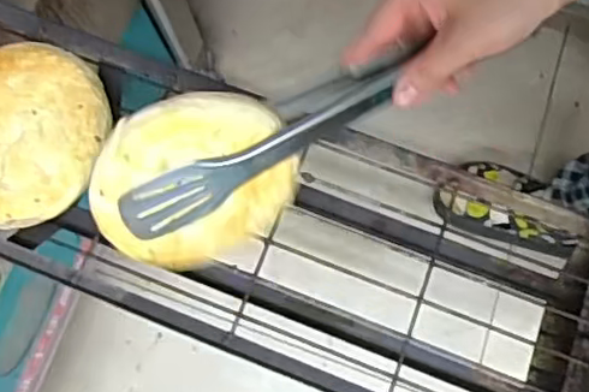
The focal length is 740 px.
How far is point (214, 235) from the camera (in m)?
0.417
